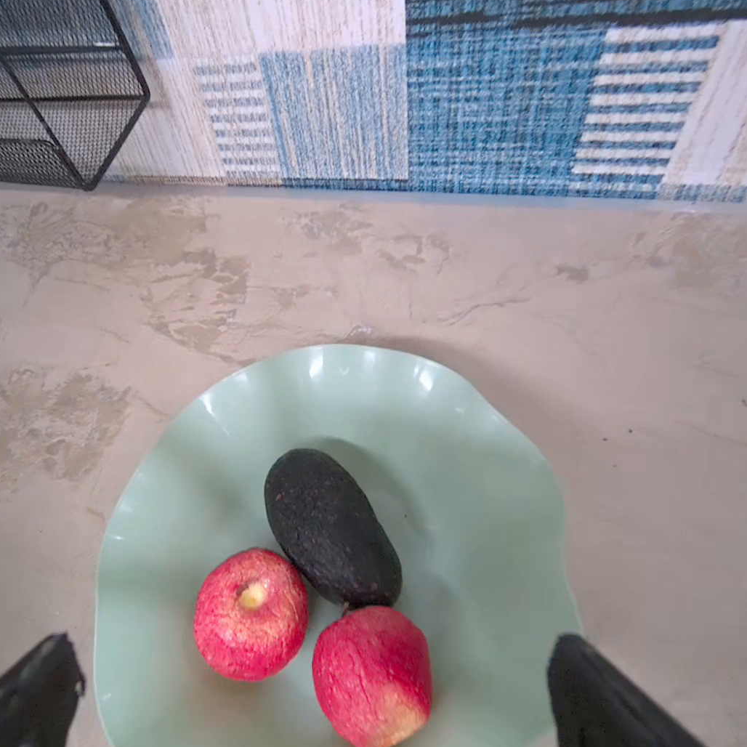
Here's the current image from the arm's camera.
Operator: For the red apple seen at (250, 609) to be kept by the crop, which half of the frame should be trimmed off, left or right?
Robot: right
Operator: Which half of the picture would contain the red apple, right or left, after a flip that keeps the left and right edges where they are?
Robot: left
